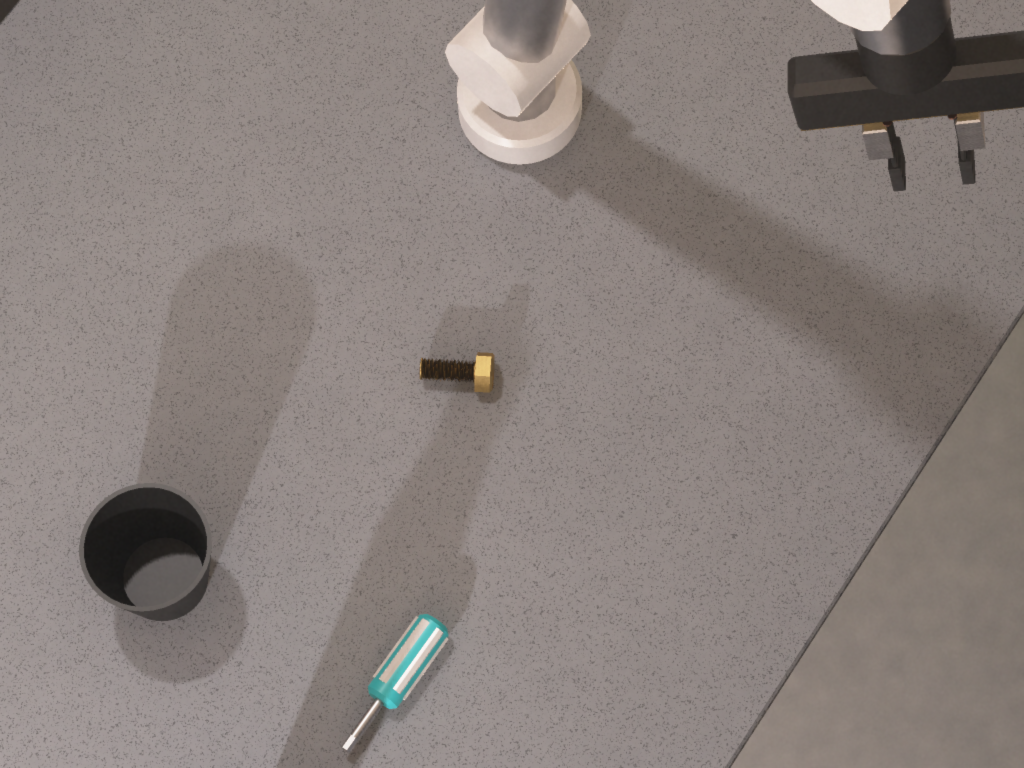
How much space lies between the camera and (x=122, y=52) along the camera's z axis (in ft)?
5.670

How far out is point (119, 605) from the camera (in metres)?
1.510

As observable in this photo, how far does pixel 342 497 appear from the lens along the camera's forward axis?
161.2 centimetres

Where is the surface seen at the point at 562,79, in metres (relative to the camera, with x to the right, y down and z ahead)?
(0.035, -0.214, 1.676)

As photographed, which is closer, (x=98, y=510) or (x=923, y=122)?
(x=98, y=510)

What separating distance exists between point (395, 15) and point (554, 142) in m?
0.163

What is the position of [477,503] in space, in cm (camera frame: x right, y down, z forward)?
(-2.3, 8.1, 160.9)

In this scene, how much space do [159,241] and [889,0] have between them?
2.346ft

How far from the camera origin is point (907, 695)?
8.017 ft

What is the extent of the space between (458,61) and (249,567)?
0.368 metres

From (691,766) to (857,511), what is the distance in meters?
0.207

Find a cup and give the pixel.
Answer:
(148, 551)

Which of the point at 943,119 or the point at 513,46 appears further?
the point at 943,119

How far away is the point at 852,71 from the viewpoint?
1.237 metres

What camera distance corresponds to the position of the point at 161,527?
1.587m

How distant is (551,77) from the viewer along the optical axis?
63.08 inches

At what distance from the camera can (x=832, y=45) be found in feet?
5.643

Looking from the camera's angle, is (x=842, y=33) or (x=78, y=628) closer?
(x=78, y=628)
